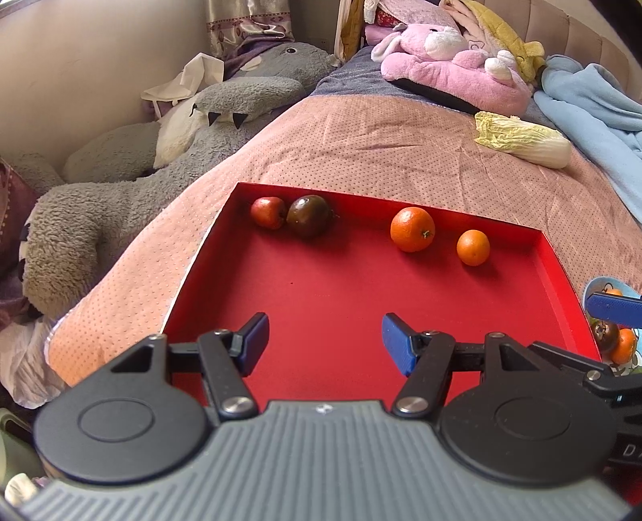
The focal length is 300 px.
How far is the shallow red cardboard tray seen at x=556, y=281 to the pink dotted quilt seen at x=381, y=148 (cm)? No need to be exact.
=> That's roughly 28 cm.
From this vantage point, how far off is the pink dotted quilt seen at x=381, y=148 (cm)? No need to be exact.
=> Close to 40 cm.
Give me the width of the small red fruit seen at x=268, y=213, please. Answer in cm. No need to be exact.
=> That'd be about 3 cm.
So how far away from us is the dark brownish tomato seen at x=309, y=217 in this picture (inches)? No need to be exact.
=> I'd estimate 10 in.
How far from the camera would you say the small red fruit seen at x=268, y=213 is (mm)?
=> 253 mm, roughly.
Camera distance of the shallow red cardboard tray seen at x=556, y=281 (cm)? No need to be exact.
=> 24 cm.
